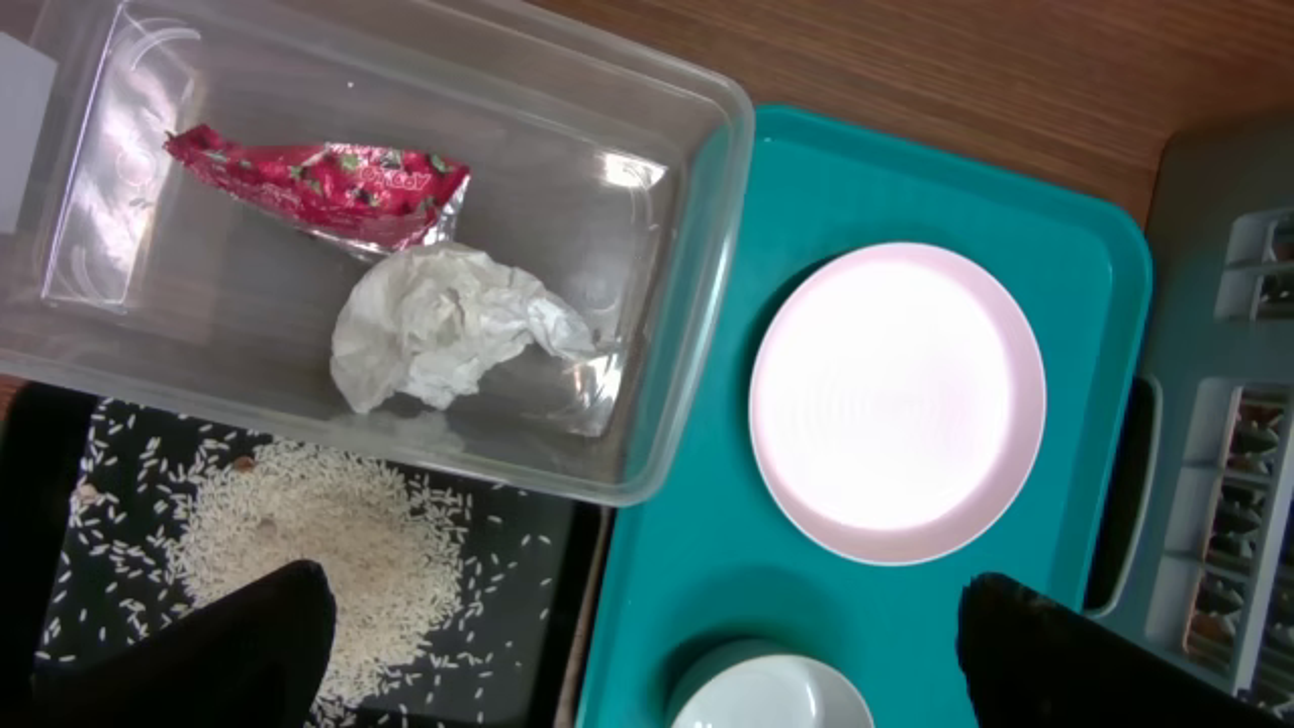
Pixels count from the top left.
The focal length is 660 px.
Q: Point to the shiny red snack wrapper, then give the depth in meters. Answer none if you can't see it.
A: (312,180), 0.312 m
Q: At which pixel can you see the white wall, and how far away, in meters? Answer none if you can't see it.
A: none
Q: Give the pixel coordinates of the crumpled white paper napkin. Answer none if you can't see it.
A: (449,322)
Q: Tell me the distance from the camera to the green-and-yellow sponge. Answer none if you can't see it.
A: none
